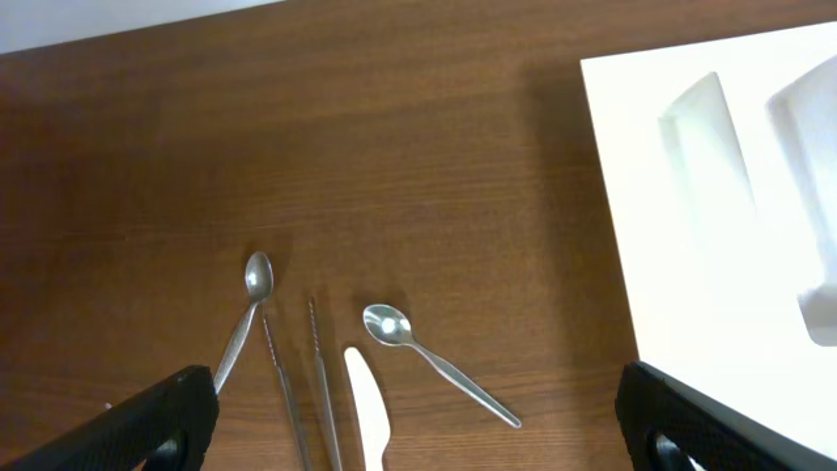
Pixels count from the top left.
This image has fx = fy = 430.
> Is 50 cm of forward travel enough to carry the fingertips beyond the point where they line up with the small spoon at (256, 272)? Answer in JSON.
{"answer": true}
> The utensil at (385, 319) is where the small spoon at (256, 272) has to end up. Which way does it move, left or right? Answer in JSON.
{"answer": "right"}
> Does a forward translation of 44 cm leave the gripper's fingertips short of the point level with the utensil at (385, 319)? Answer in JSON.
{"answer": false}
